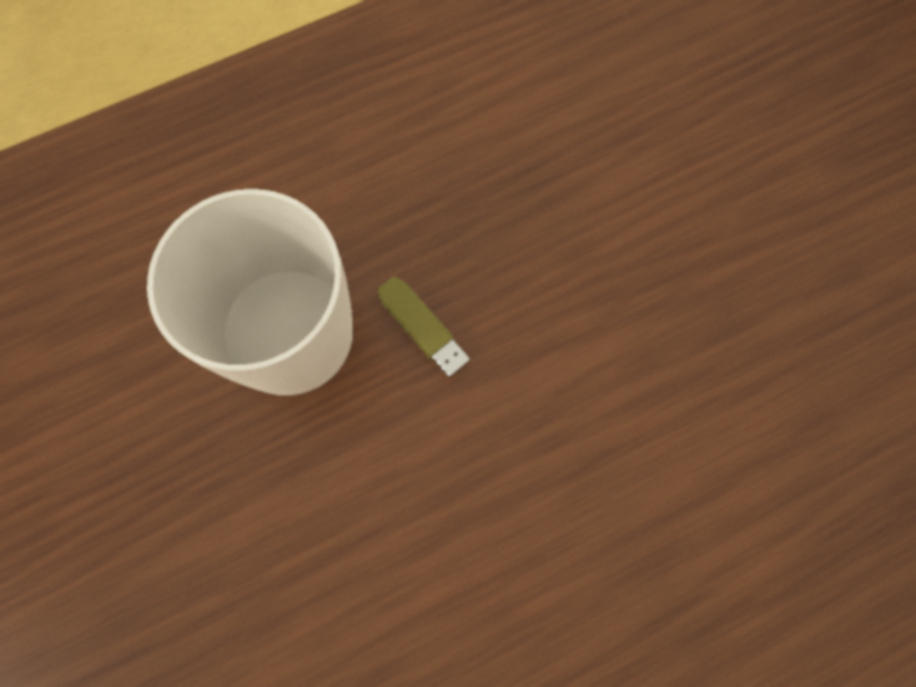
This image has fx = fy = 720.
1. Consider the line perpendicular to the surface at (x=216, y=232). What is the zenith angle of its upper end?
87 degrees
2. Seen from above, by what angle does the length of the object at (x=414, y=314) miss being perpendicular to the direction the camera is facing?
49 degrees
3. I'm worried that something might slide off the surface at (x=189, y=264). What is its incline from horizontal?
87 degrees
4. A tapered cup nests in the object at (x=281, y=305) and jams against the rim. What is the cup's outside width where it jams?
6.6 cm
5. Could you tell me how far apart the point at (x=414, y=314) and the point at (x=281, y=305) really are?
6.2 cm
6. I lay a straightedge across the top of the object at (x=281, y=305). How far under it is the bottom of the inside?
6.8 cm
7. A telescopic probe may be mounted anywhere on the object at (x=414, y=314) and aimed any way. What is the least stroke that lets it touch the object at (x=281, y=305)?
1.5 cm
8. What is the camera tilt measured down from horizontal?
75 degrees
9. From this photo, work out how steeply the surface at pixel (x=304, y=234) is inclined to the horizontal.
87 degrees
